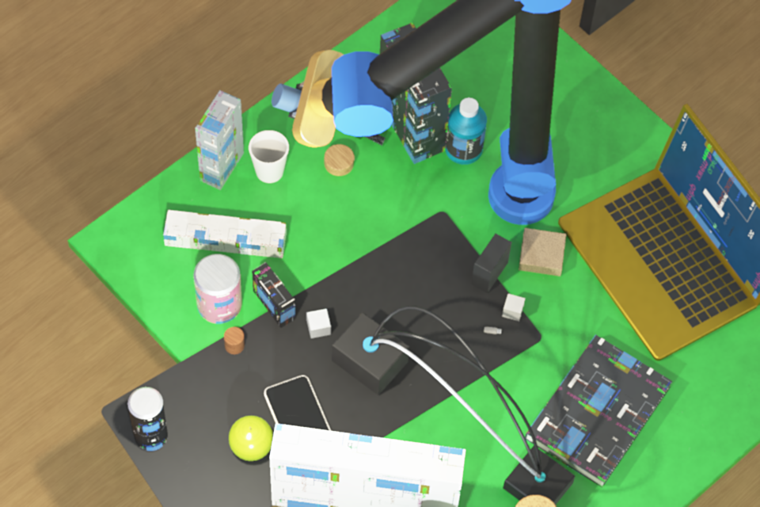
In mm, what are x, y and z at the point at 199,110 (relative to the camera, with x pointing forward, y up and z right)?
(4280, 297, -376)

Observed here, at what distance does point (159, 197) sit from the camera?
11.398 ft

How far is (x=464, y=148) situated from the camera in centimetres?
347.6

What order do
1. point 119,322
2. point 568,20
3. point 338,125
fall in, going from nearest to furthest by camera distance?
point 338,125
point 119,322
point 568,20

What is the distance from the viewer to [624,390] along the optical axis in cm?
330.5

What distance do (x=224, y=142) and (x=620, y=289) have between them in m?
0.697

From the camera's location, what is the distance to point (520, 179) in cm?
334.9

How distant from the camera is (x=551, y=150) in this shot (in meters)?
3.379

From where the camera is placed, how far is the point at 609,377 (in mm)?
3316

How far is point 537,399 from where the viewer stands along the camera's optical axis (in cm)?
331.8

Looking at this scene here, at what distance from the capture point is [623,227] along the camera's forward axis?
3.457m

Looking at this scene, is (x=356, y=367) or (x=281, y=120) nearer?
(x=356, y=367)

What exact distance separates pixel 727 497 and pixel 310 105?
1.312 metres

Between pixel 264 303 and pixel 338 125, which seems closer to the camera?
pixel 338 125

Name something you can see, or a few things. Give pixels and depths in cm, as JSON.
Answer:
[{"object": "cylinder", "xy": [339, 160], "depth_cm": 349.3}, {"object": "box", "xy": [542, 252], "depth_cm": 341.7}]

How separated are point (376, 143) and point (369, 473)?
708 millimetres

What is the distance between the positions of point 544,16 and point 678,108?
1405 mm

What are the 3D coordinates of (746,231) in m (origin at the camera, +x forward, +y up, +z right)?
(3.339, 0.035, 0.595)
